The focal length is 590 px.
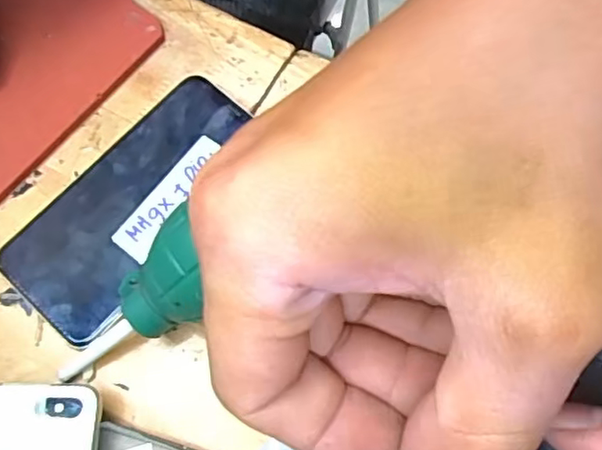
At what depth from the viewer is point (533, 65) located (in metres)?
0.096

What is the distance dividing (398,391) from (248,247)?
0.209ft

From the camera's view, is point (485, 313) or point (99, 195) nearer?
point (485, 313)

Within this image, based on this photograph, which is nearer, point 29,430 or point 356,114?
point 356,114

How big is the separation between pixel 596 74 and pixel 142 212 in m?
0.262

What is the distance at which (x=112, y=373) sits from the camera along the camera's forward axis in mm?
302

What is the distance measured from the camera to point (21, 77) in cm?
35.0

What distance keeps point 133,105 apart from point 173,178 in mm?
61

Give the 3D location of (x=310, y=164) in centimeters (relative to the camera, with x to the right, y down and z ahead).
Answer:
(0.2, -1.0, 10.1)

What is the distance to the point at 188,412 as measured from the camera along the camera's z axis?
294 mm

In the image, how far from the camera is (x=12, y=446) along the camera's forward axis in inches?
10.54

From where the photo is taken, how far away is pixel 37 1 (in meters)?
0.366

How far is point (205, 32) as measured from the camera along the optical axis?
0.366 m

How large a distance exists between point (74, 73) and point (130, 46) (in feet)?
0.119

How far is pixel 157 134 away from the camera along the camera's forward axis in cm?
33.4

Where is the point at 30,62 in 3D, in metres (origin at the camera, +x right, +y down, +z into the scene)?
(-0.160, -0.096, 0.354)

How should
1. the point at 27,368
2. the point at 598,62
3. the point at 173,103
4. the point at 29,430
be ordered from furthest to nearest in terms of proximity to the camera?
1. the point at 173,103
2. the point at 27,368
3. the point at 29,430
4. the point at 598,62

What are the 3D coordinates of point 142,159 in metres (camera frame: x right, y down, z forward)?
(-0.088, -0.036, 0.330)

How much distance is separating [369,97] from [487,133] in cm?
2.1

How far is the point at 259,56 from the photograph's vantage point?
0.360m

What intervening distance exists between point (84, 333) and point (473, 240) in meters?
0.249

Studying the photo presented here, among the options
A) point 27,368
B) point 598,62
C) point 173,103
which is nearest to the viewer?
point 598,62
